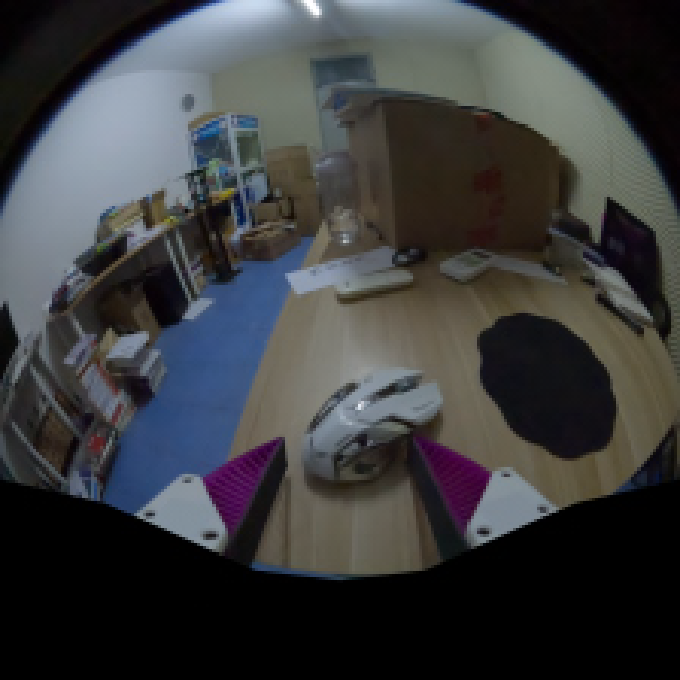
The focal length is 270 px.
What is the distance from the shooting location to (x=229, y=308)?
6.324 ft

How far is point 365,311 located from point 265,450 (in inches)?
10.04

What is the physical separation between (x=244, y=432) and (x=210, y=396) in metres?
1.18

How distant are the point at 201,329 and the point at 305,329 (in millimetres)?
1702

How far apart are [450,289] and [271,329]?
1.40 m

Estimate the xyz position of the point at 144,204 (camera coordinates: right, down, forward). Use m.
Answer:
(-1.703, -1.165, 1.574)

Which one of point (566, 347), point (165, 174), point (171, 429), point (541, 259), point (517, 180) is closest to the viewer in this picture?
point (566, 347)

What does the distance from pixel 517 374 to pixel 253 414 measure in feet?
0.90

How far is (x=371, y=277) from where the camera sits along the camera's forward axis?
399mm

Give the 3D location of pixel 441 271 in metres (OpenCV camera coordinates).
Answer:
(0.165, -0.111, 0.404)

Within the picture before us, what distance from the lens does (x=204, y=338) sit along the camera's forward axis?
1647 mm

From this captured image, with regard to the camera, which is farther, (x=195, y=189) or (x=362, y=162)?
(x=195, y=189)

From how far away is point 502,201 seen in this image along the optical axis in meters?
0.41

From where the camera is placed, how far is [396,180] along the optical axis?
0.40 metres

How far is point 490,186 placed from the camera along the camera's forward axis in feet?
1.30

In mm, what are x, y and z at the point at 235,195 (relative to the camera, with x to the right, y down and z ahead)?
(-1247, -1699, 2634)

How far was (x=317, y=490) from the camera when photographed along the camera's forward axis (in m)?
0.18

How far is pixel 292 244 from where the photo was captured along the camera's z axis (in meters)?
2.76

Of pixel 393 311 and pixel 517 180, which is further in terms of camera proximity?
pixel 517 180

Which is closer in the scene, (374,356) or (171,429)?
(374,356)

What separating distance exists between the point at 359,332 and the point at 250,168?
3413 mm

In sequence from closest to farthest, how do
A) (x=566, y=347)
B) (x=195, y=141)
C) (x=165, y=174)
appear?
(x=566, y=347) → (x=165, y=174) → (x=195, y=141)

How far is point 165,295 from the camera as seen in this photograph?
1.72 metres
